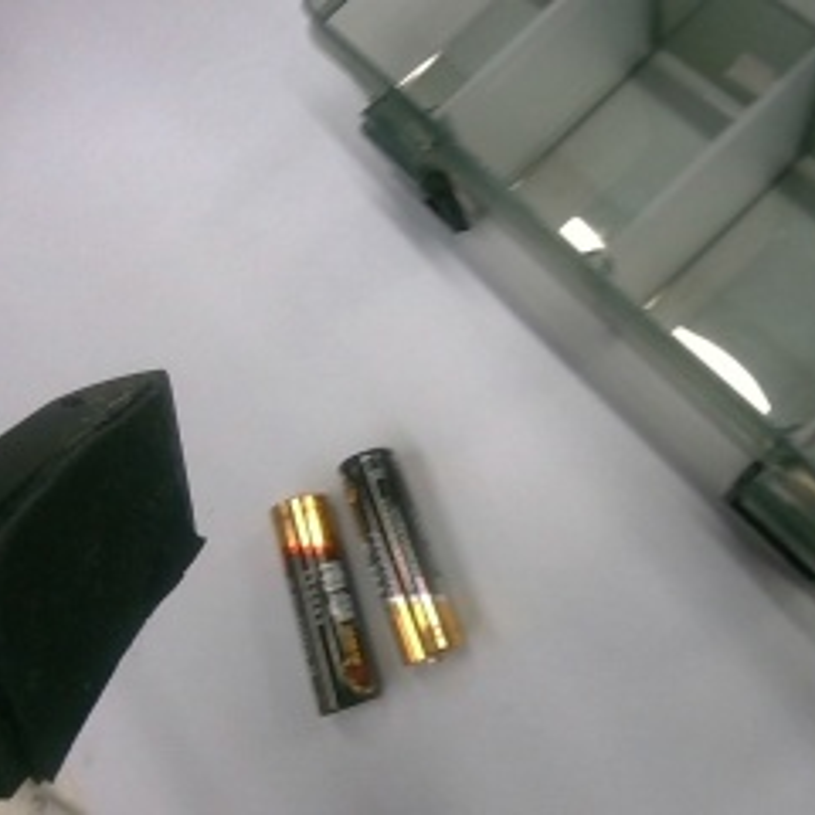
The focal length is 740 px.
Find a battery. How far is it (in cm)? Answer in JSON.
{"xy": [310, 551], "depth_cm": 17.0}
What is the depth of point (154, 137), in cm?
22.4
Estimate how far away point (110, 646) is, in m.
0.074
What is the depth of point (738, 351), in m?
0.170
